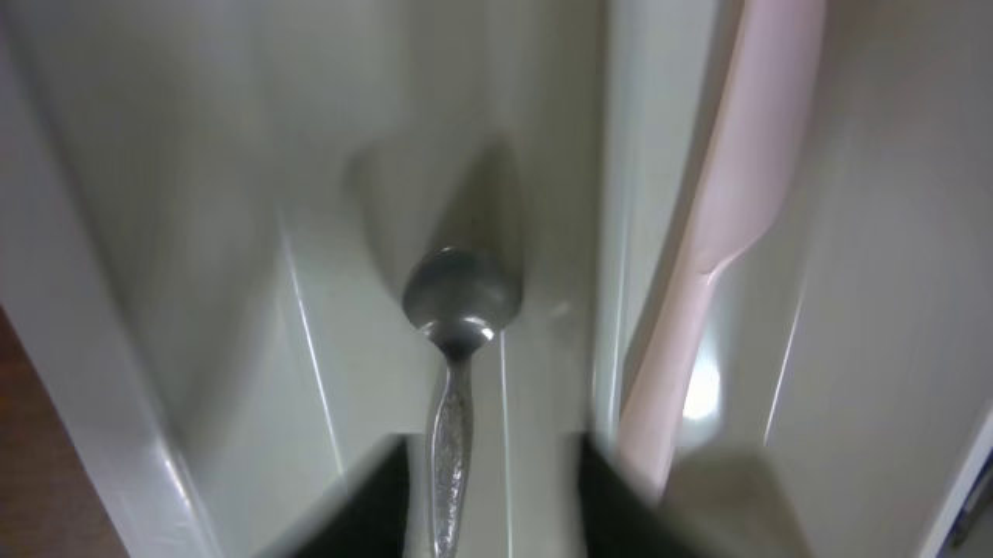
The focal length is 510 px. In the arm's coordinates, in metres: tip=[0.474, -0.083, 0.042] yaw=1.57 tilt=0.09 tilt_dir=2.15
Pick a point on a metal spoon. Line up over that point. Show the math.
Metal spoon: pixel (460, 293)
Spot straight below the gripper: (483, 356)
Error right in the picture ≈ -0.006 m
Error up in the picture ≈ 0.018 m
Picture right, in the arm's axes = (cos(yaw), sin(yaw)) = (cos(1.57), sin(1.57)) = (0.001, 1.000)
Picture up, in the arm's axes = (-sin(yaw), cos(yaw)) = (-1.000, 0.001)
Move = error right * picture right + error up * picture up = -0.006 * (0.001, 1.000) + 0.018 * (-1.000, 0.001) = (-0.018, -0.006) m
New position = tip + move = (0.474, -0.083) + (-0.018, -0.006) = (0.456, -0.089) m
Distance to move = sqrt((-0.018)^2 + (-0.006)^2) = 0.019 m
Already lined up (within 0.02 m)? 0.019 < 0.02, so yes
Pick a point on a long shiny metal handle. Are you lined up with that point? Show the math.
Long shiny metal handle: pixel (453, 416)
Spot straight below the gripper: (483, 356)
Error right in the picture ≈ -0.009 m
Error up in the picture ≈ -0.026 m
Picture right, in the arm's axes = (cos(yaw), sin(yaw)) = (cos(1.57), sin(1.57)) = (0.001, 1.000)
Picture up, in the arm's axes = (-sin(yaw), cos(yaw)) = (-1.000, 0.001)
Move = error right * picture right + error up * picture up = -0.009 * (0.001, 1.000) + (-0.026) * (-1.000, 0.001) = (0.026, -0.009) m
New position = tip + move = (0.474, -0.083) + (0.026, -0.009) = (0.500, -0.092) m
Distance to move = sqrt(0.026^2 + (-0.009)^2) = 0.028 m
Lined up (within 0.02 m)? 0.028 >= 0.02, so no
